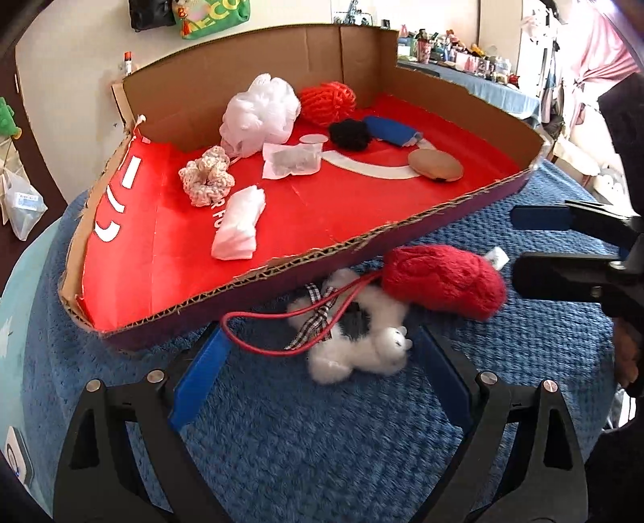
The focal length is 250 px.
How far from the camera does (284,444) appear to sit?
3.43 inches

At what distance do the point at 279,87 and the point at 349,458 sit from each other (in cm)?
30.0

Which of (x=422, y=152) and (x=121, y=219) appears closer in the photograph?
(x=121, y=219)

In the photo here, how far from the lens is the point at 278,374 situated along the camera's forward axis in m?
0.11

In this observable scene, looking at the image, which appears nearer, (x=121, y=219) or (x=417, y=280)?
(x=417, y=280)

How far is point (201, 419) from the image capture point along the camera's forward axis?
0.09 m

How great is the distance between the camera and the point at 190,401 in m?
0.07

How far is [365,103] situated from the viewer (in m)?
0.32

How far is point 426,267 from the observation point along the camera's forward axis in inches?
4.29

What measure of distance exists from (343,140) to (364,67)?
17.1 cm

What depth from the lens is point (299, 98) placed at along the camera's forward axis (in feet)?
0.89

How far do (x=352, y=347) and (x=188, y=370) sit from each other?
6.8 cm

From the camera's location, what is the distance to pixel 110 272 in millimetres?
110

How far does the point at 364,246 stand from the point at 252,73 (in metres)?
0.27

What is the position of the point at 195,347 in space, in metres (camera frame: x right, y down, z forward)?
(-0.050, 0.036, 0.086)

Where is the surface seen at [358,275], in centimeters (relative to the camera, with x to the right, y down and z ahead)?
(2.1, 1.0, 13.4)

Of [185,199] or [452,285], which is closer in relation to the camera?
[452,285]

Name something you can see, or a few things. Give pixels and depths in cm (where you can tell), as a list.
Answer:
- shallow cardboard tray (281,274): 9.9 cm
- cream crocheted scrunchie (206,181): 18.7 cm
- white mesh puff (259,114)
- white folded cloth (239,225): 14.5 cm
- black pompom (349,134): 22.2 cm
- red woven ball (328,102): 24.3 cm
